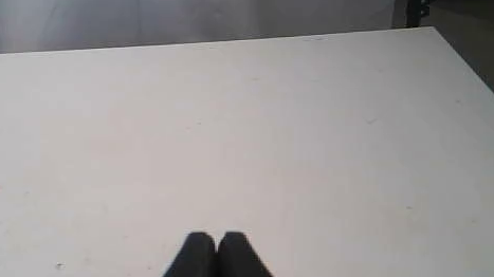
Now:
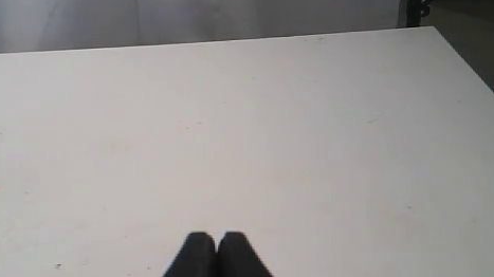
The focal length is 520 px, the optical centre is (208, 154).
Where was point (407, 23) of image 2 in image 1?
[407, 24]
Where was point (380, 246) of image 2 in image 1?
[380, 247]
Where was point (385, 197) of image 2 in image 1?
[386, 197]
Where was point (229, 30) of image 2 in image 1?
[228, 30]
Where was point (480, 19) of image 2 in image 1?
[480, 20]
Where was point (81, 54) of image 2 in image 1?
[81, 54]
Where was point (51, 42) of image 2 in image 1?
[51, 43]
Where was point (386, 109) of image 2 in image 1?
[386, 109]
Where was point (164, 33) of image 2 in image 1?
[164, 33]
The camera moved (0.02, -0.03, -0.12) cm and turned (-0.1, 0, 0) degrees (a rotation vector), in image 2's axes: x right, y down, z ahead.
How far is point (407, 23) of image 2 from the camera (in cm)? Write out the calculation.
Match in image 1: (407, 24)
Lens distortion: small
With the camera's turn undone = (407, 24) rotated by (0.1, 0, 0) degrees = (407, 23)
Disparity in x = 407 - 407 = 0 px, too small to triangulate
Depth ~ 89.3 cm
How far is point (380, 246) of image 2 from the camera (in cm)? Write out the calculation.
Match in image 1: (380, 247)
Lens distortion: small
With the camera's turn undone = (380, 247) rotated by (0.1, 0, 0) degrees = (380, 246)
Disparity in x = 380 - 380 = 0 px, too small to triangulate
Depth ~ 36.2 cm
